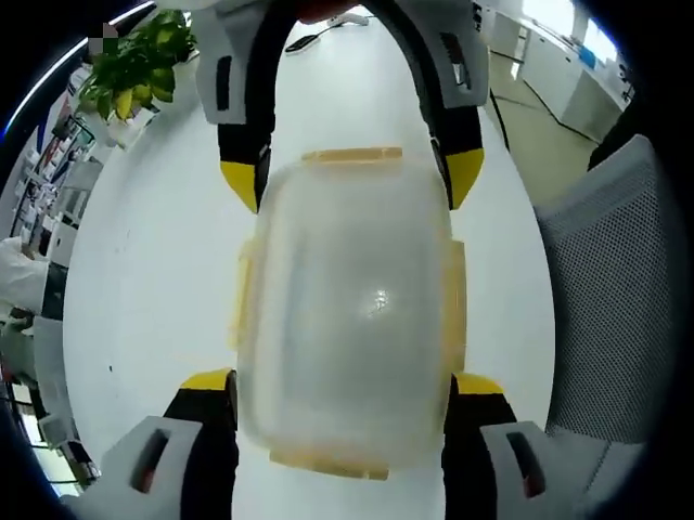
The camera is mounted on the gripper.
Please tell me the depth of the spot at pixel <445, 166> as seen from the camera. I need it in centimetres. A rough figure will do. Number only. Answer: 9
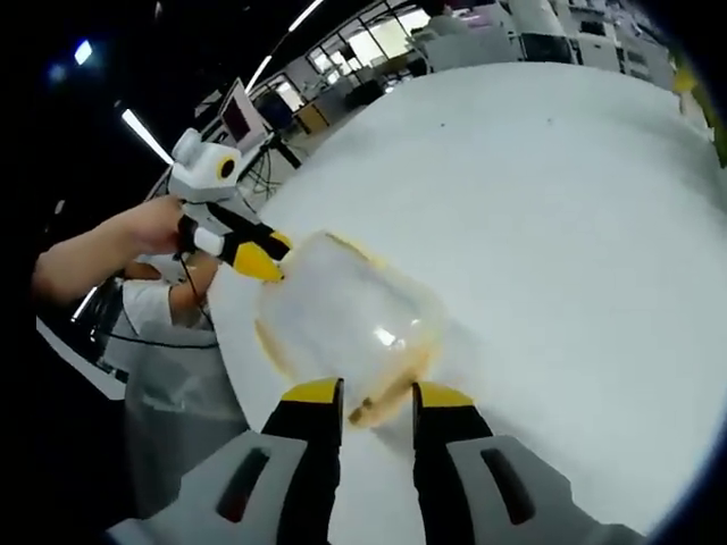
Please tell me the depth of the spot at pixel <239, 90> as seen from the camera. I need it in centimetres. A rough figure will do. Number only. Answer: 50
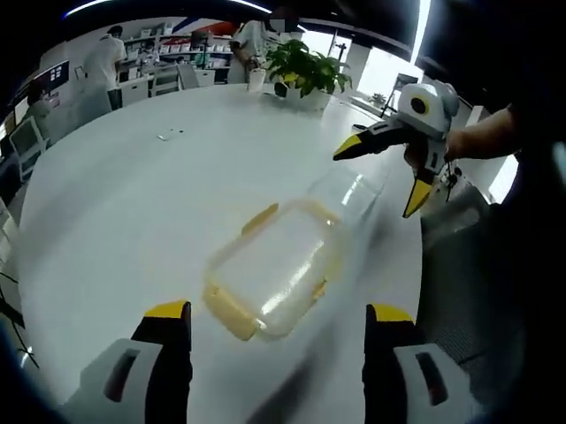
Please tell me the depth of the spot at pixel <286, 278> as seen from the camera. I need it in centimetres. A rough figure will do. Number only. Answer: 20
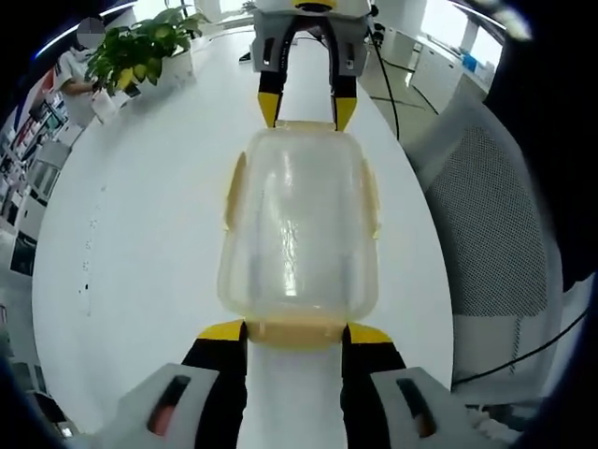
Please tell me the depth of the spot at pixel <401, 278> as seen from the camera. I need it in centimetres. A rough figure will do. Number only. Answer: 21
